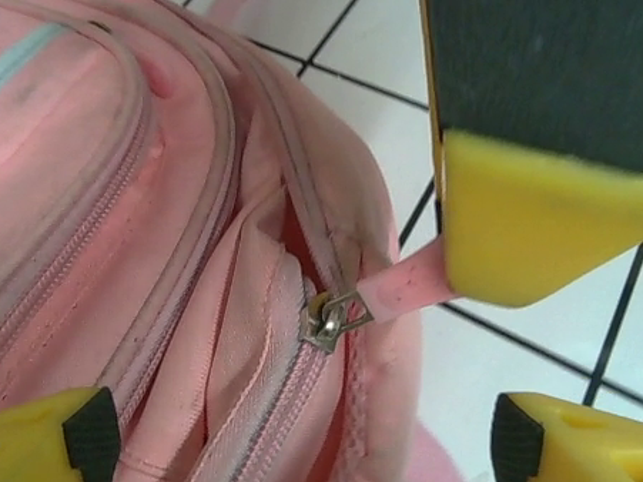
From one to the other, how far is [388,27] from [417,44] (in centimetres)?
2.2

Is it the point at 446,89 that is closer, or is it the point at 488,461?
the point at 446,89

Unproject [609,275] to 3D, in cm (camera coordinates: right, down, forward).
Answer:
(13.2, 1.6, 26.5)

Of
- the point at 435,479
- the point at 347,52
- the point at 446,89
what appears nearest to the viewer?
the point at 446,89

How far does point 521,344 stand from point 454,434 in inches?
1.97

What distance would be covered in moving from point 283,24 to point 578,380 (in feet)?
0.843

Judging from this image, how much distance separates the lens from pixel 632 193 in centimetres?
7.4

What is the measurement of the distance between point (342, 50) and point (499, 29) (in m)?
0.287

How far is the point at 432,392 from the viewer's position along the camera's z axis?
0.809 feet

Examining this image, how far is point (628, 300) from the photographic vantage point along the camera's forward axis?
0.260 m

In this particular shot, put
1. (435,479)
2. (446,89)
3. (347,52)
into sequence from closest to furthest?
(446,89), (435,479), (347,52)

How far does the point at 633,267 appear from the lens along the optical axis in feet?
0.873

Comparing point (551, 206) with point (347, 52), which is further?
point (347, 52)

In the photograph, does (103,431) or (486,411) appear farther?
(486,411)

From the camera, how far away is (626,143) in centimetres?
7.1

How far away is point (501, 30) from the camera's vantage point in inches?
2.51

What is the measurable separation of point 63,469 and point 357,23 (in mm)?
321

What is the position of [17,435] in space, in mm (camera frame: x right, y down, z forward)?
(-40, 26, 73)

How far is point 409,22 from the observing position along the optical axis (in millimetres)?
342

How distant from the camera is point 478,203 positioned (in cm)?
8.5

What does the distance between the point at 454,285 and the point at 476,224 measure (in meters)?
0.022

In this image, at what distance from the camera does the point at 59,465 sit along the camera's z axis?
74mm

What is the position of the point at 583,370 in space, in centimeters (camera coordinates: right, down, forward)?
(11.2, 5.5, 24.8)
